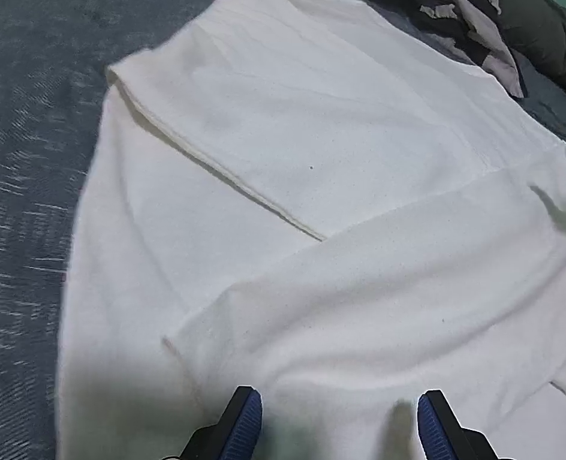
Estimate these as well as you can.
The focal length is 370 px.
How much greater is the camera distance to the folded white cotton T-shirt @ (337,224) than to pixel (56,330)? 5.6 centimeters
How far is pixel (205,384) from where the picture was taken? 10.4 centimeters
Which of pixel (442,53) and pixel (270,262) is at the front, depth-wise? pixel (270,262)
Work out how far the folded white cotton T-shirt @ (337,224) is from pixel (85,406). 11.7 centimeters
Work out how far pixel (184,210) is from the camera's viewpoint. 13.5 centimeters
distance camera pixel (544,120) 45.0 centimeters
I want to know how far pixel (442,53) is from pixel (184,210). 41.0 centimeters
